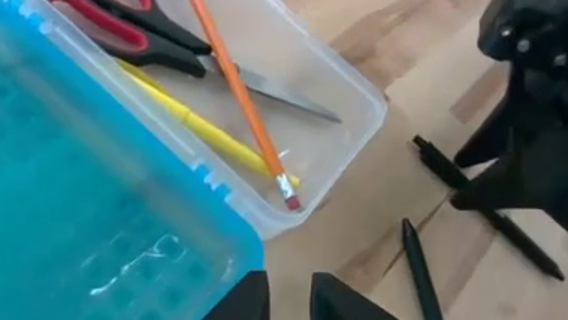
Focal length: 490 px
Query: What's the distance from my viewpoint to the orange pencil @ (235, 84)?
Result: ~31.4 cm
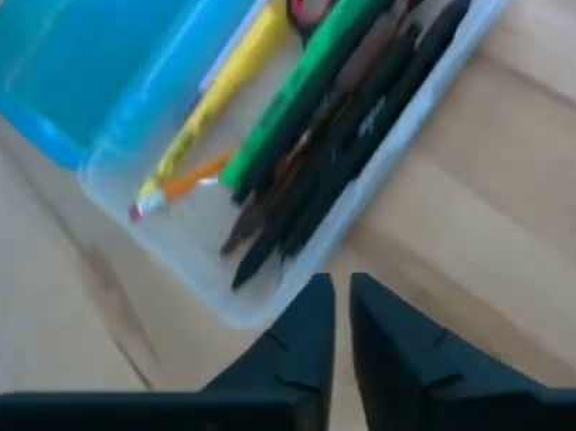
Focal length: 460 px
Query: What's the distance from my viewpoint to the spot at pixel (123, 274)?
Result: ~25.7 cm
